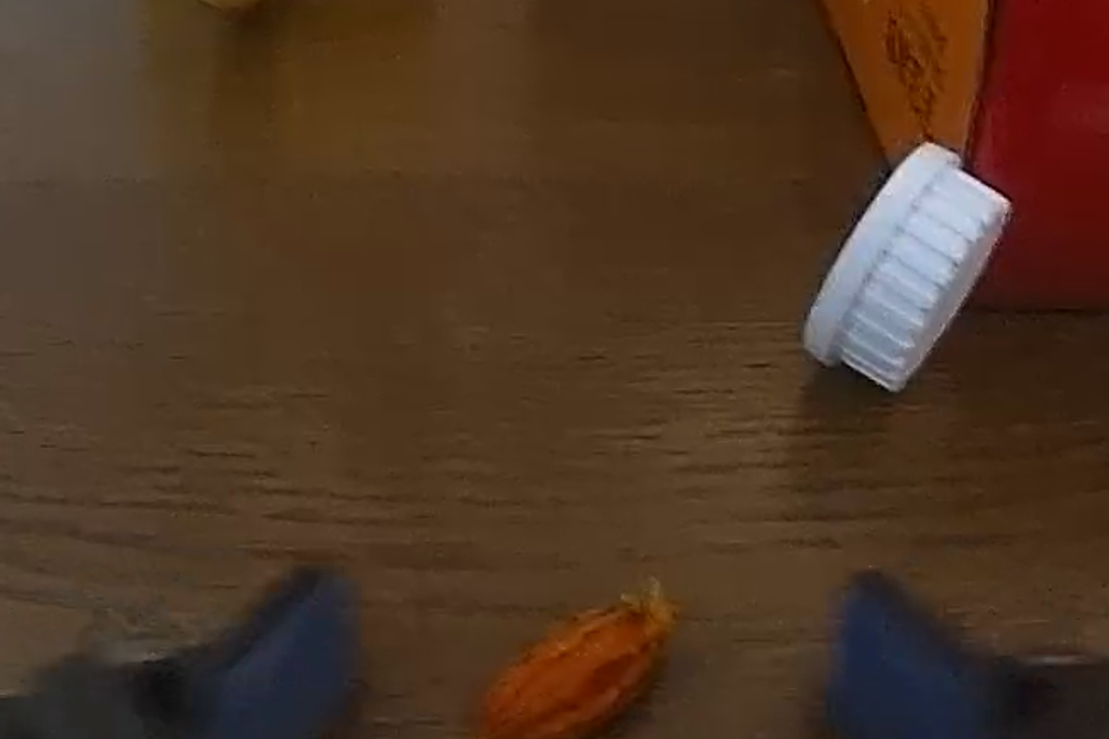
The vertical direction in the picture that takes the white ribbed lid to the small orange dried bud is down.
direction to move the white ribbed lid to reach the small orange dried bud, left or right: left
